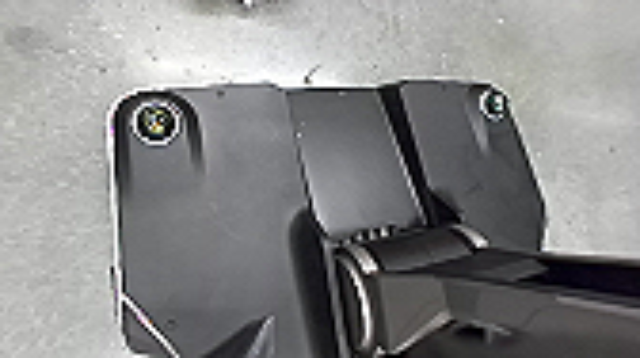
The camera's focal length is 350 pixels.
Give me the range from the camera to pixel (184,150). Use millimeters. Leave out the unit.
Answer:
430
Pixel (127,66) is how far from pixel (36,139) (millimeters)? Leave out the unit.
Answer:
213
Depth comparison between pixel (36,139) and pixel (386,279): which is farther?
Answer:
pixel (36,139)
